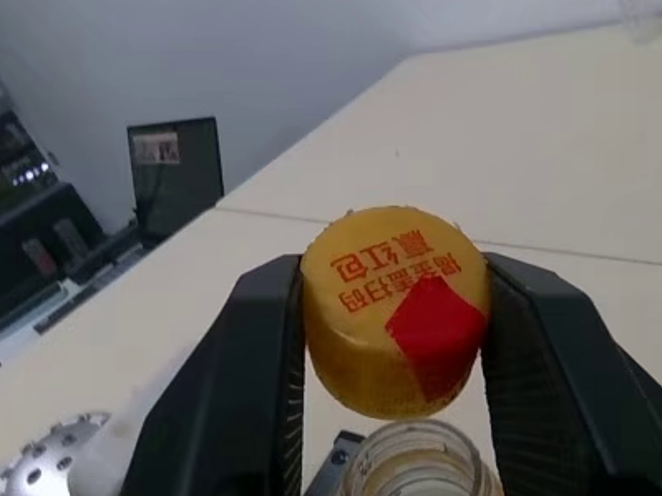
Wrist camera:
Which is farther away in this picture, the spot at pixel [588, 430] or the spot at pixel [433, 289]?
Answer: the spot at pixel [433, 289]
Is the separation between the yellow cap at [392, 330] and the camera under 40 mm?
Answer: no
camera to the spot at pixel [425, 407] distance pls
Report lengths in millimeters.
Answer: 94 mm
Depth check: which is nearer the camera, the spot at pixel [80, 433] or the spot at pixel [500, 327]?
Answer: the spot at pixel [500, 327]
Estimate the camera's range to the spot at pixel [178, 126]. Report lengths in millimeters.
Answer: 925 mm
